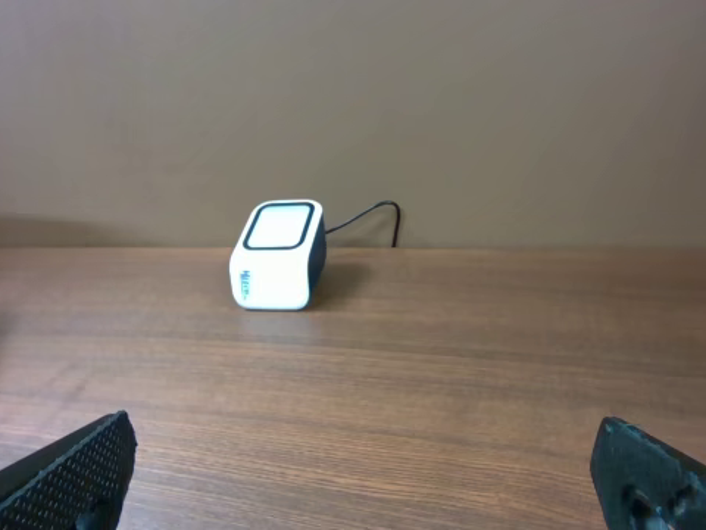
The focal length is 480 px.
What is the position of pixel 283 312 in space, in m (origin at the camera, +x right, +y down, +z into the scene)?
(-0.075, 0.052, 0.519)

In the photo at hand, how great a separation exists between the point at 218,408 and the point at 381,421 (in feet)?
0.44

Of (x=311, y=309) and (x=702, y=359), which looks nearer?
(x=702, y=359)

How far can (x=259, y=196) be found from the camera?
2.184 feet

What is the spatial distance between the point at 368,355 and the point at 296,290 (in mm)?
118

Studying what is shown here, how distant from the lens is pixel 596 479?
0.305 feet

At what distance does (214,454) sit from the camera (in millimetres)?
344

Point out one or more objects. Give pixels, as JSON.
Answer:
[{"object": "dark cable", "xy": [397, 221]}]

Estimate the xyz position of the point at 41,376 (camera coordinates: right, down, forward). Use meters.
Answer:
(-0.296, 0.106, 0.457)

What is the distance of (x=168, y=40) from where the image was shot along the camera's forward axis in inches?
23.50

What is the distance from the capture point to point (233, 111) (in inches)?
24.37

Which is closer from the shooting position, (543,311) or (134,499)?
(134,499)

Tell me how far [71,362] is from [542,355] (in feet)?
1.46

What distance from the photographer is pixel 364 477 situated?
312 mm

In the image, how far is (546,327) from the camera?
17.42 inches

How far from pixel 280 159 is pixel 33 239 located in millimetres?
480

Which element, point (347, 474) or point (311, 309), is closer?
point (347, 474)

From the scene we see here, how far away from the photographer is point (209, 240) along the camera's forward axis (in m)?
0.72
